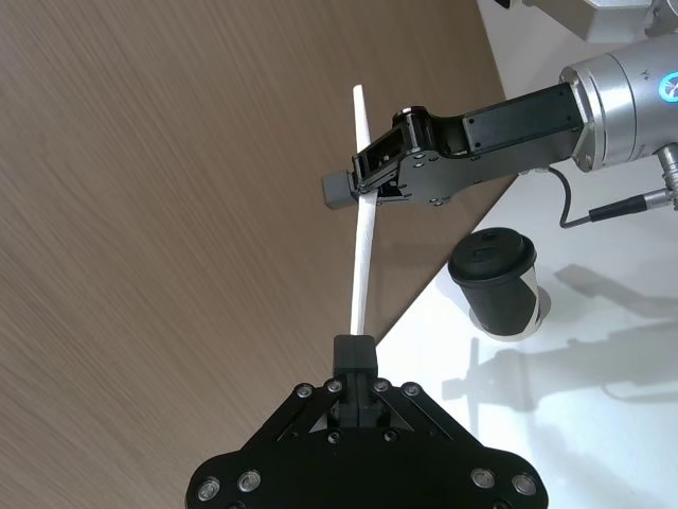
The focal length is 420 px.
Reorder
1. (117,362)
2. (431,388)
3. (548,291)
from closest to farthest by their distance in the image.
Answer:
(117,362) < (431,388) < (548,291)

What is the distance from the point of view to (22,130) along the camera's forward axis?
30.7cm

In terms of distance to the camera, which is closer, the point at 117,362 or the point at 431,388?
the point at 117,362

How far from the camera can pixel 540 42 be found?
26.67 inches

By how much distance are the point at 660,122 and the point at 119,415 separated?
425mm

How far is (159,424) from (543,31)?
2.533ft

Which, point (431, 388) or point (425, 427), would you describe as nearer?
point (425, 427)

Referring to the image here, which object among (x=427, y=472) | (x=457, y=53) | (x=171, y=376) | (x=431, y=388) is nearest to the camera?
(x=427, y=472)

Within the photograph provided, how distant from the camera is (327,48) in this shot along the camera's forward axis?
489mm

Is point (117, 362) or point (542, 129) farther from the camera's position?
point (117, 362)

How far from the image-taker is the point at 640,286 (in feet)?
1.447

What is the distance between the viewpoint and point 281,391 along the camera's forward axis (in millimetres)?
464

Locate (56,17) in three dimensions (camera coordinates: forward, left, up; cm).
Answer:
(31.8, 21.7, 18.5)

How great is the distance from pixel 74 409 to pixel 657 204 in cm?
42.0

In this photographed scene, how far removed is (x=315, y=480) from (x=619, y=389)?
35.6 centimetres

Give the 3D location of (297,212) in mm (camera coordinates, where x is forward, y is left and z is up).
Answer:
(470, 46, 50)

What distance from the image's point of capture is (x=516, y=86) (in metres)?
0.744

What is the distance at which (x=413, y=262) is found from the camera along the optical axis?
0.606m

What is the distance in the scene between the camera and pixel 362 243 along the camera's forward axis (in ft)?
0.808

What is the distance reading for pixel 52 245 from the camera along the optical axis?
32.1 cm

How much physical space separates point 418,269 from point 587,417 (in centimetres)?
30.5

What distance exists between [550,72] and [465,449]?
761mm

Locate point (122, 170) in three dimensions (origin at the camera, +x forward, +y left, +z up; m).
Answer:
(0.352, 0.183, 0.074)
